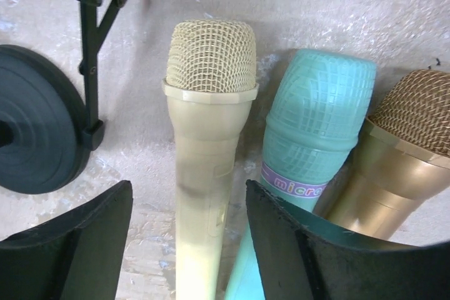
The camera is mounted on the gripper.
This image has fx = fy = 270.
**quick check: the low clip stand at (27, 132) to the left of gripper?**
yes

**Compared with the cream microphone at (209, 84), is the low clip stand at (27, 132) farther from the camera or closer to it?**
farther

**To put the cream microphone at (209, 84) where the low clip stand at (27, 132) is, should it go right or left in the photo?**
left

**In the displayed image, does the cream microphone at (209, 84) lie down or up relative to the low clip stand at (27, 132)?**
up

